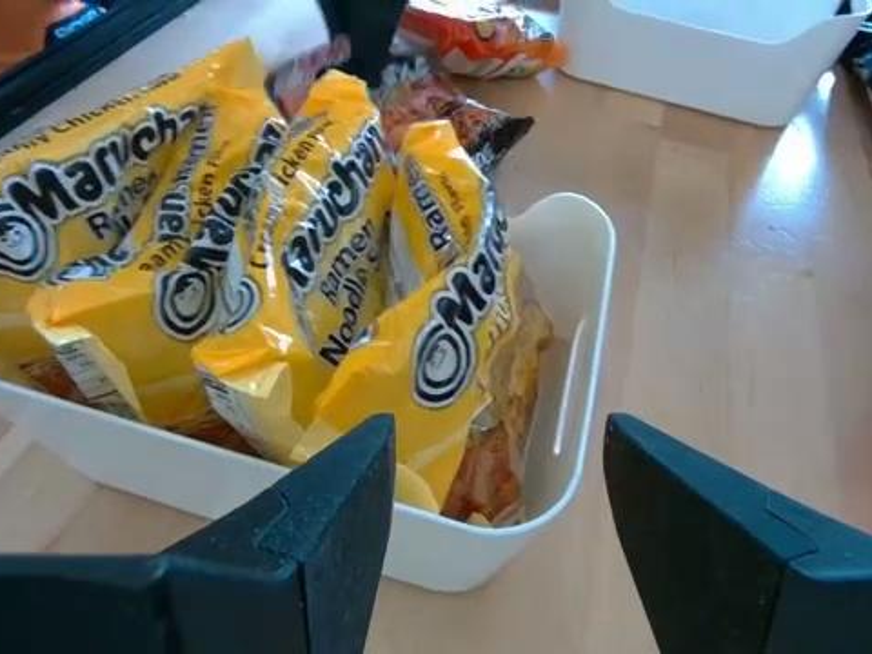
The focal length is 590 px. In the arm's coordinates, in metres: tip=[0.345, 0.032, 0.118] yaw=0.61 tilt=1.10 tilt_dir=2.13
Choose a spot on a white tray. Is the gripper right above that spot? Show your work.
White tray: pixel (169, 469)
Spot straight below the gripper: (468, 536)
Offset right in the image ≈ -0.085 m
Offset up in the image ≈ 0.028 m
Image right, in the arm's axes = (cos(yaw), sin(yaw)) = (cos(0.61), sin(0.61)) = (0.820, 0.573)
Image up, in the arm's axes = (-sin(yaw), cos(yaw)) = (-0.573, 0.820)
Move = offset right * image right + offset up * image up = -0.085 * (0.820, 0.573) + 0.028 * (-0.573, 0.820) = (-0.086, -0.026) m
Target = tip + move = (0.345, 0.032) + (-0.086, -0.026) = (0.259, 0.006) m
Length of the move = sqrt((-0.086)^2 + (-0.026)^2) = 0.090 m
Lined up (within 0.02 m)? 0.090 >= 0.02, so no
